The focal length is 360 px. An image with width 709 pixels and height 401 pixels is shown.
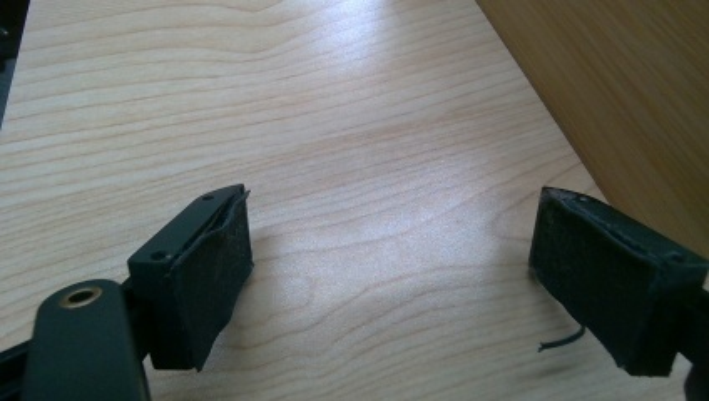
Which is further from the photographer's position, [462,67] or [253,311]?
[462,67]

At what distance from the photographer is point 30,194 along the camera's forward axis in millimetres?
110

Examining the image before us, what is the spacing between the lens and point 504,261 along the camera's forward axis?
10.3cm

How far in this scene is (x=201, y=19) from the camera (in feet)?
0.482

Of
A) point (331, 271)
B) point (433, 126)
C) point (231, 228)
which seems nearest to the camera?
point (231, 228)

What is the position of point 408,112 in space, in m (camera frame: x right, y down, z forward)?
(0.019, -0.031, 0.126)

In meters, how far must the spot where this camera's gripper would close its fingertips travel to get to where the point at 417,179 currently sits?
0.013

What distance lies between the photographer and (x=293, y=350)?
0.300 ft

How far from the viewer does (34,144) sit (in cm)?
11.9

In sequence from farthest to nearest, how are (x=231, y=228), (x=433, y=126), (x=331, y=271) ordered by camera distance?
(x=433, y=126) > (x=331, y=271) > (x=231, y=228)

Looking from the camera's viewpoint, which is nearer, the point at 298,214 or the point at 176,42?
the point at 298,214

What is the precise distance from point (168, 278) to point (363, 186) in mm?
65

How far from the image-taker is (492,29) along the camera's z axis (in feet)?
0.478

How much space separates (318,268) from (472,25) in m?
0.116

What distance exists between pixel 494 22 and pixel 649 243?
11.4 cm

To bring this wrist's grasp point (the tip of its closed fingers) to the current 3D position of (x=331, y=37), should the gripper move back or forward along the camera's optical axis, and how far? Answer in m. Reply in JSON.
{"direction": "forward", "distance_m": 0.031}

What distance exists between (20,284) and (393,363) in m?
0.102

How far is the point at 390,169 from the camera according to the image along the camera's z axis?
116mm

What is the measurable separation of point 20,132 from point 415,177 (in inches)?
5.19

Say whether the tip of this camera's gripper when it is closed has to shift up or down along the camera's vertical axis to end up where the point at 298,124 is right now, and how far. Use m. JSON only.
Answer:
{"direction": "up", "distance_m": 0.028}

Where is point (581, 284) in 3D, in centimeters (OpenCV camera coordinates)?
(4.6, 1.7, 7.4)

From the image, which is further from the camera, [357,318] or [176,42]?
[176,42]

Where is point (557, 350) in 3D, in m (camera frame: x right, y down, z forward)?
(0.052, 0.038, 0.092)

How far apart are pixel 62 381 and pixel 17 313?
0.070 m

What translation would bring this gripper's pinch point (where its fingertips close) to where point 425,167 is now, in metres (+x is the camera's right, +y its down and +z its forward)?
(0.013, -0.012, 0.005)

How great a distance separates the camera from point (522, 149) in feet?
0.393

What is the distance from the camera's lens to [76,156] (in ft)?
0.384
